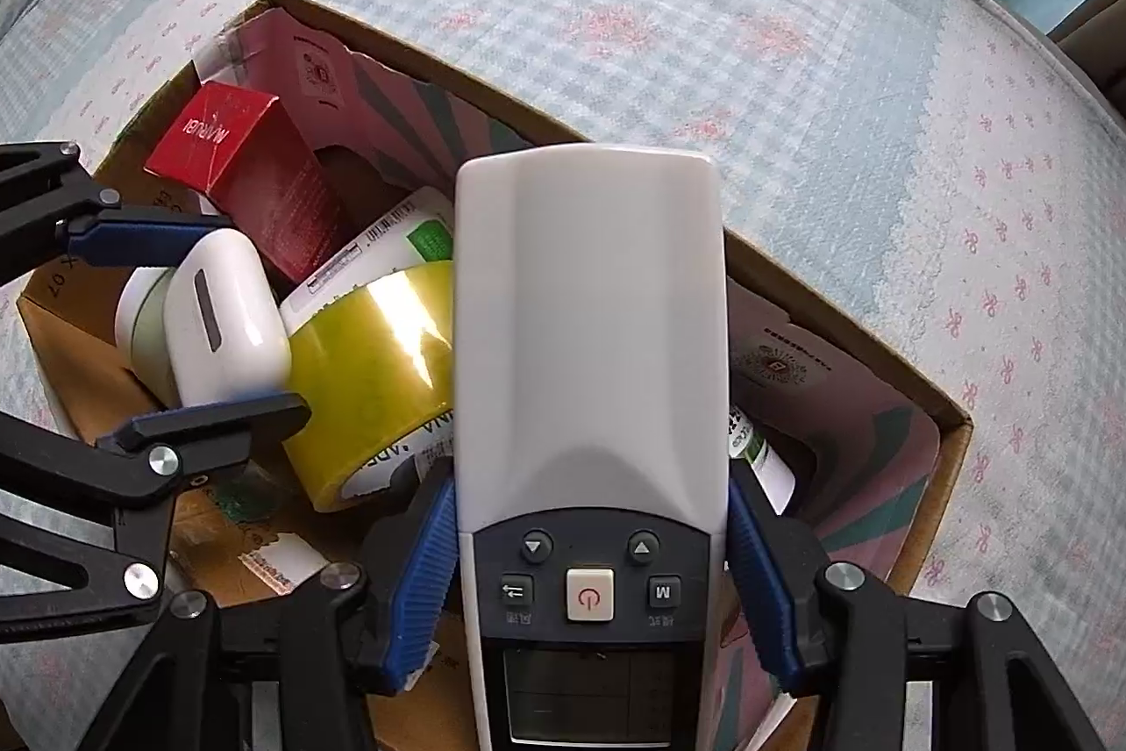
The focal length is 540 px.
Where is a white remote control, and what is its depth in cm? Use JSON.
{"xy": [588, 254], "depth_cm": 10.7}
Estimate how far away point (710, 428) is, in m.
0.10
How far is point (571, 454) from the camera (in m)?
0.10
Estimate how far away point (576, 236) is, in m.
0.11
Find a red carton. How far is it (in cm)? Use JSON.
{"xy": [233, 144], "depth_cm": 13.5}
